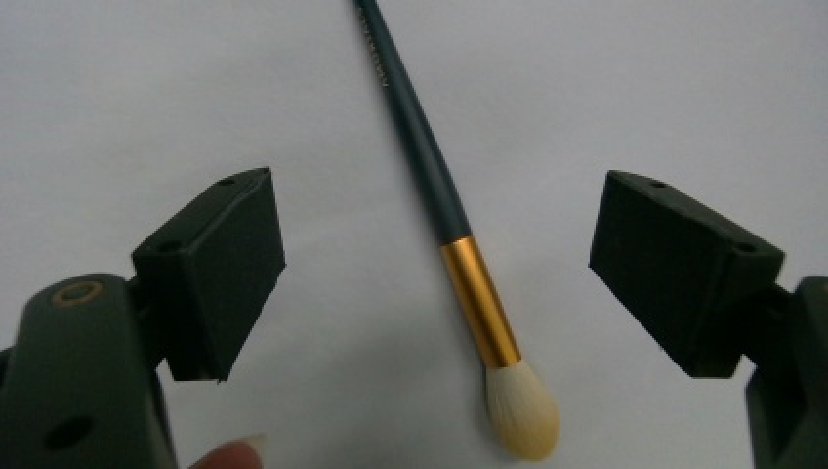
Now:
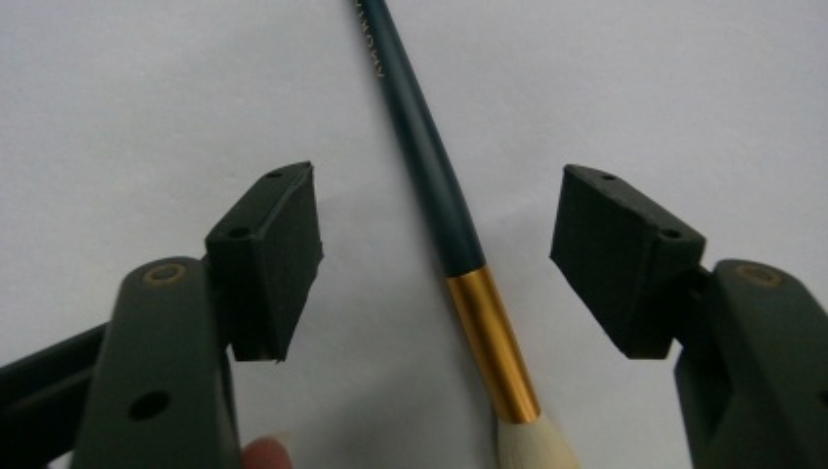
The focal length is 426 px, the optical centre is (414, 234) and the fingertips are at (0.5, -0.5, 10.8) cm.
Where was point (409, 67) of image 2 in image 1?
[407, 78]
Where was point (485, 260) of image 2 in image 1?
[471, 234]
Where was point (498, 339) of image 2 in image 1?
[485, 297]
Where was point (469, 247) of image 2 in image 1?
[459, 221]
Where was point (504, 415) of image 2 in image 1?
[491, 363]
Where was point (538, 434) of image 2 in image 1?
[519, 375]
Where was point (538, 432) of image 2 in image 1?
[519, 373]
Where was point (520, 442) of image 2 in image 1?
[505, 383]
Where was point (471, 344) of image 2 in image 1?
[461, 301]
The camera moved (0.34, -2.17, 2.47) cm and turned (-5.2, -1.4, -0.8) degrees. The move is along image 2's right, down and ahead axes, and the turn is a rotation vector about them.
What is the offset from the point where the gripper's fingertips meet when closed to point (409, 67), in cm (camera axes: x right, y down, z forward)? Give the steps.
Match in image 1: (407, 78)
Lens distortion: small
Without the rotation = (407, 78) rotated by (5.2, 1.4, 0.8) degrees = (420, 33)
Parallax in y = 33 − 67 = -34 px
Pixels from centre = 33 − 234 = -201 px
Depth = (focal length × move down − pixels from centre × move ahead) ÷ parallax = (426 × (-2.17) − (-201) × 2.47) ÷ (-34) = (-924.42 − (-496.47)) ÷ (-34) = -427.95 ÷ (-34) = 12.6 cm
Right of the camera = (x − centre x) × depth ÷ focal length = (409 − 414) × 12.6 ÷ 426 = -0.1 cm
Down from the camera = (y − centre y) × depth ÷ focal length = (67 − 234) × 12.6 ÷ 426 = -4.9 cm
Offset = (right, down, depth) − fingertips = (-0.1, -4.9, 12.6) − (0.5, -0.5, 10.8) = (-0.6, -4.4, 1.8) cm
Between the fingers? no
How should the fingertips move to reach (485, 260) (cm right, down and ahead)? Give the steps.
Match in image 1: (471, 234)
Lens distortion: small
Without the rotation = (471, 234) rotated by (5.2, 1.4, 0.8) degrees = (482, 196)
Parallax in y = 196 − 260 = -64 px
Pixels from centre = 196 − 234 = -38 px
Depth = (focal length × move down − pixels from centre × move ahead) ÷ parallax = (426 × (-2.17) − (-38) × 2.47) ÷ (-64) = (-924.42 − (-93.86)) ÷ (-64) = -830.56 ÷ (-64) = 13.0 cm
Right of the camera = (x − centre x) × depth ÷ focal length = (485 − 414) × 13.0 ÷ 426 = 2.2 cm
Down from the camera = (y − centre y) × depth ÷ focal length = (260 − 234) × 13.0 ÷ 426 = 0.8 cm
Offset = (right, down, depth) − fingertips = (2.2, 0.8, 13.0) − (0.5, -0.5, 10.8) = (1.7, 1.3, 2.2) cm
Between the fingers? no
